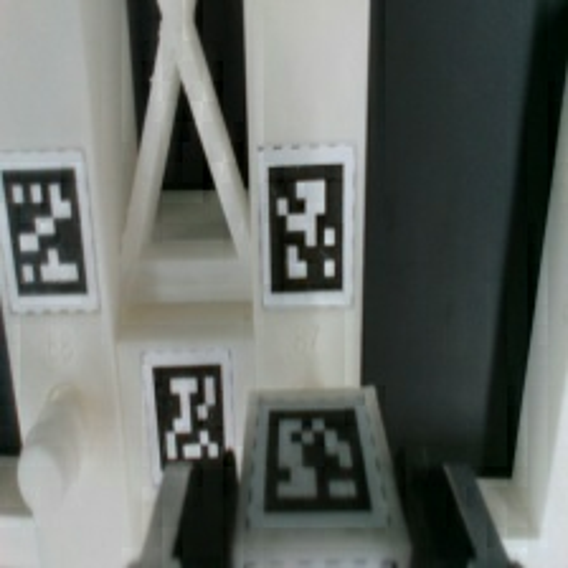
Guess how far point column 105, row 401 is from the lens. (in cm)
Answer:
Approx. 12cm
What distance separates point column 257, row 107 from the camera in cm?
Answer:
Approx. 10cm
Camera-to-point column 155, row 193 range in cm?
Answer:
Approx. 12cm
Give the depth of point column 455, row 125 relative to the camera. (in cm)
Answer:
Approx. 20cm
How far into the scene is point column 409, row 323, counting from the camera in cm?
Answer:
Approx. 22cm
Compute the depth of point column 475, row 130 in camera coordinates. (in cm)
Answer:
Approx. 20cm
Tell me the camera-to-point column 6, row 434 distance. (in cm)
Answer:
Approx. 23cm
